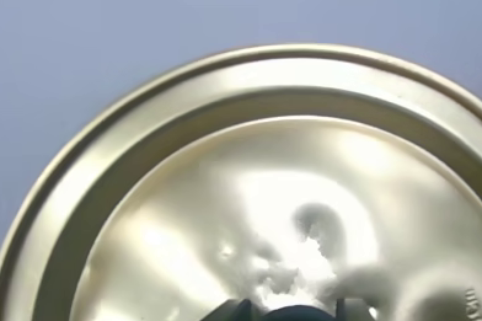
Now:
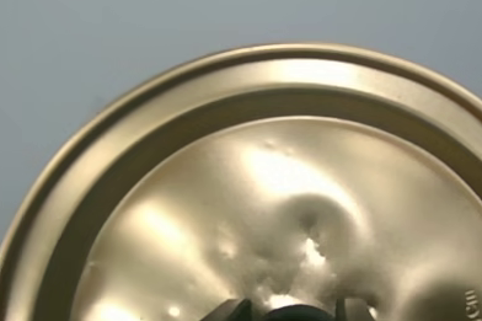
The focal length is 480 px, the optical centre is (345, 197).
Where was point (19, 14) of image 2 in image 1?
out of view
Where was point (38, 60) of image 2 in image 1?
out of view
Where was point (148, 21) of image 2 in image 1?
out of view
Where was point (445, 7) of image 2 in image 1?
out of view
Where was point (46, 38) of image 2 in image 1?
out of view
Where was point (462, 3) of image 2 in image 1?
out of view
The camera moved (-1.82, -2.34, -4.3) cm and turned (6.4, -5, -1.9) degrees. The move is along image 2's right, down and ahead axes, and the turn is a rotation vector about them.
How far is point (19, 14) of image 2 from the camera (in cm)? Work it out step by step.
Match in image 1: out of view, so can't triangulate
Depth by eye ≈ 26.1 cm
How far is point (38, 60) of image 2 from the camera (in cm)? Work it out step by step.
Match in image 1: out of view, so can't triangulate
Depth by eye ≈ 27.0 cm
